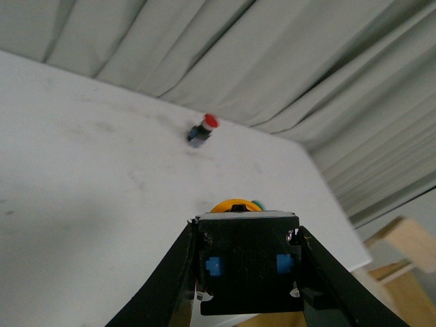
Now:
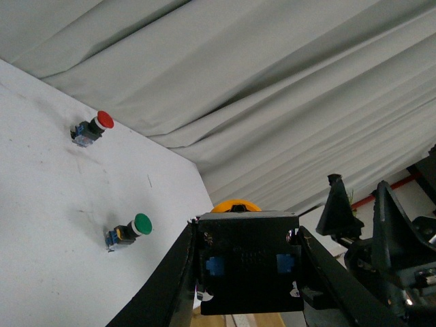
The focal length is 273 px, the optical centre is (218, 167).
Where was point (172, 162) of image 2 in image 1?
[277, 146]
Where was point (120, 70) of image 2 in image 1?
[216, 73]
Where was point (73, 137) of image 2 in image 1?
[189, 141]
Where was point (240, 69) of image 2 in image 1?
[334, 37]
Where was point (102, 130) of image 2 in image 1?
[209, 131]
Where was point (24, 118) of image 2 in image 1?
[152, 133]
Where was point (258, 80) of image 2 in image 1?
[358, 43]
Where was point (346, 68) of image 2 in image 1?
out of view
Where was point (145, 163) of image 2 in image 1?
[251, 152]
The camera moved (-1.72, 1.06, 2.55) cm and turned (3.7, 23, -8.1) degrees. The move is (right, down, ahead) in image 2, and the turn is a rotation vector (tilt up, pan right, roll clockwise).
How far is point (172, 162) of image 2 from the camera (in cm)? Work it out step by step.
Same point in image 1: (277, 146)
Lens distortion: small
Without the rotation = (277, 146) rotated by (-3.7, -23, 8.1) degrees = (167, 165)
Shift in x = 167 - 172 = -5 px, too small to triangulate
Depth by eye ≈ 90.4 cm
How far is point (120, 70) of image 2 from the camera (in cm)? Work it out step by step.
Same point in image 1: (216, 73)
Lens distortion: small
Without the rotation = (216, 73) rotated by (-3.7, -23, 8.1) degrees = (115, 79)
Shift in y = 79 - 70 = 9 px, too small to triangulate
Depth by eye ≈ 53.5 cm
